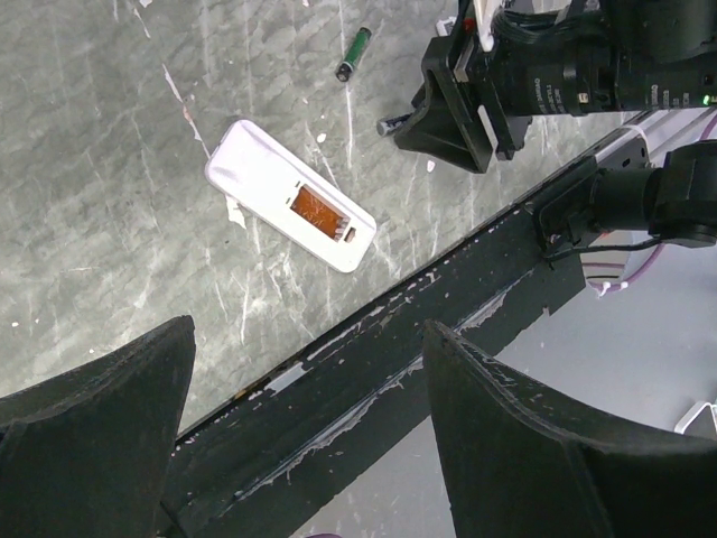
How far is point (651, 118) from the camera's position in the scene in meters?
0.586

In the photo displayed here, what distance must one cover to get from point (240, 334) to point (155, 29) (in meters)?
0.205

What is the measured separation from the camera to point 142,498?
10.5 cm

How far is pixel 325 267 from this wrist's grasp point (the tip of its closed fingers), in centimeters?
22.5

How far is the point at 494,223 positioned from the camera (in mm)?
469

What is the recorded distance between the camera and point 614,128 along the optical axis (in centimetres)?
55.5

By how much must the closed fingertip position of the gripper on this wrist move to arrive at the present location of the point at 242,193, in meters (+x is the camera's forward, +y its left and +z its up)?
(0.165, 0.060, 0.068)

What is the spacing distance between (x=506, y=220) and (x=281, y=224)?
0.240 metres

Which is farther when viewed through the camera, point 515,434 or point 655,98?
point 655,98

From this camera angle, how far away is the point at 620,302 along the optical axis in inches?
23.07

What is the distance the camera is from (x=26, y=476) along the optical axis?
0.063m

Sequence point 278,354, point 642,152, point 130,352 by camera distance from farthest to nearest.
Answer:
point 642,152, point 278,354, point 130,352

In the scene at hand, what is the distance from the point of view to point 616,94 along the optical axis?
264mm

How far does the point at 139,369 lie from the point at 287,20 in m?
0.306

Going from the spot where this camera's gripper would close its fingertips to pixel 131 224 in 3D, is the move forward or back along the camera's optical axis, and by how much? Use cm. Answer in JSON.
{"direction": "forward", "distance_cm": 14.5}

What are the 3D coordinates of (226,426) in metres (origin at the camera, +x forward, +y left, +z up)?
(0.339, 0.094, -0.112)

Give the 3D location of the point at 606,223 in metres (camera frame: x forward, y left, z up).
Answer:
(0.516, -0.256, 0.047)

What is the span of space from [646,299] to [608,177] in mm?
198

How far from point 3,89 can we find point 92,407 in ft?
0.844

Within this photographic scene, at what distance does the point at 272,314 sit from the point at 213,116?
0.470 feet

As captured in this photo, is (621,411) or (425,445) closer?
(425,445)

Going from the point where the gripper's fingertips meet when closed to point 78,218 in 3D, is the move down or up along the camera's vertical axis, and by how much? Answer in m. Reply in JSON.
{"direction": "up", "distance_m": 0.049}

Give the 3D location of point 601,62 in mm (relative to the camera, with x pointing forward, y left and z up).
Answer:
(256, -124, 106)

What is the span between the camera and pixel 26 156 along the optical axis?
0.853 feet

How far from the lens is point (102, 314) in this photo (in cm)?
28.9

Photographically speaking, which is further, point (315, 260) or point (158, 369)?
point (315, 260)

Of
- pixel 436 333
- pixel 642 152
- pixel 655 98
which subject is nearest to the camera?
pixel 436 333
